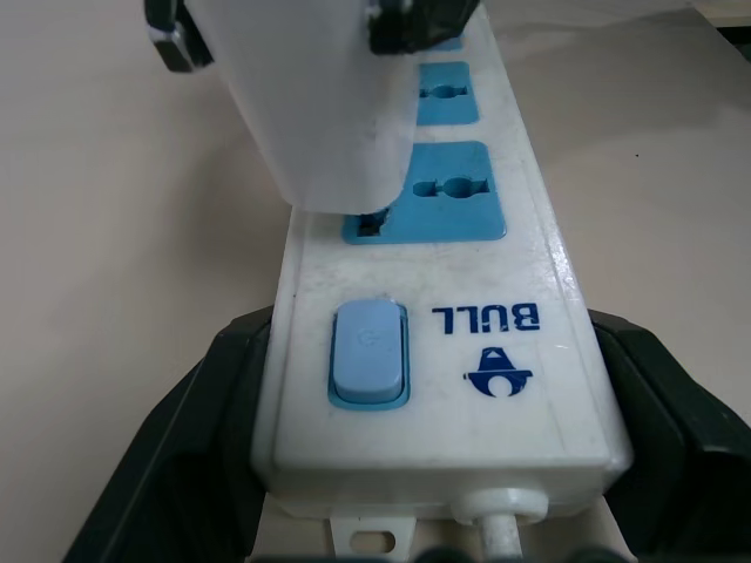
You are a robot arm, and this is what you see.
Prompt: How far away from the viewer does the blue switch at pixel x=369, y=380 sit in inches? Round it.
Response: 3 in

